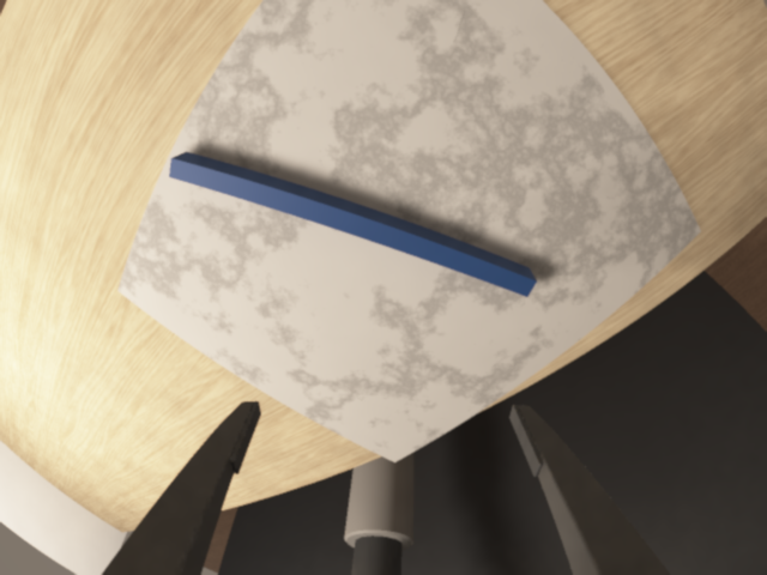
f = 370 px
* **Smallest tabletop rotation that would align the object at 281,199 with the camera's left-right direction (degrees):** 19
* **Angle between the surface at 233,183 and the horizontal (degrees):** 1
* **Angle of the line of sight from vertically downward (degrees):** 32
